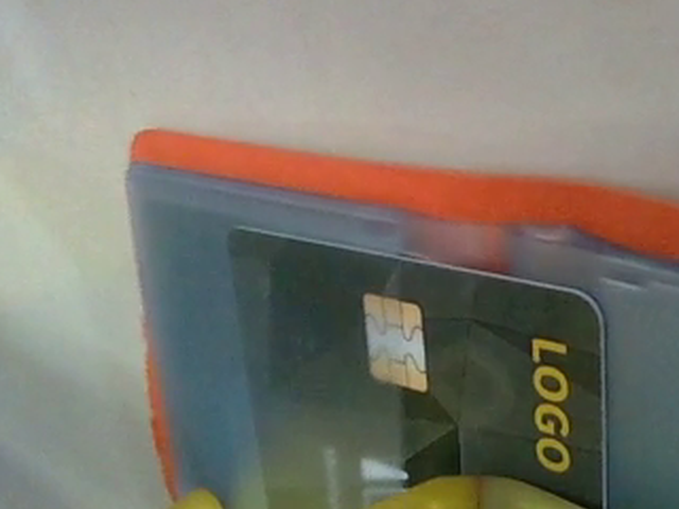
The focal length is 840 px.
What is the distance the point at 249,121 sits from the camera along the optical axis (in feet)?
0.380

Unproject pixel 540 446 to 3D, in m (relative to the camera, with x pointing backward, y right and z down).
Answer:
(-0.094, 0.023, 0.022)

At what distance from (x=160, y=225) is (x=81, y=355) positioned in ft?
0.158

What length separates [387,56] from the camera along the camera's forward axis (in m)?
0.097

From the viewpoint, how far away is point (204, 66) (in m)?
0.119

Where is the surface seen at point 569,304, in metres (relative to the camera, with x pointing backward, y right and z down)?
(-0.086, 0.024, 0.005)

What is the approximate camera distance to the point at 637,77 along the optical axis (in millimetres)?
76

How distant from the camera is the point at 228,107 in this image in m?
0.118

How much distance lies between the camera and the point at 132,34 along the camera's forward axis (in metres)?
0.128

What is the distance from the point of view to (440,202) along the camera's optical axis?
0.314 feet

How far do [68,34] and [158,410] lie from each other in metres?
0.063

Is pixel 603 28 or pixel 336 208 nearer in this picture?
pixel 603 28

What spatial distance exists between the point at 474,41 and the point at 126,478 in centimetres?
11.9

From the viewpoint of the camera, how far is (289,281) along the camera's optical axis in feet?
0.378

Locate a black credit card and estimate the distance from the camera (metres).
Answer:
[429, 350], 0.101 metres

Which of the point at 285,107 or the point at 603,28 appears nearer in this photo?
the point at 603,28

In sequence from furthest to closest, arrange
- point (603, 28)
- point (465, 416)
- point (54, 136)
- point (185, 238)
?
1. point (54, 136)
2. point (185, 238)
3. point (465, 416)
4. point (603, 28)
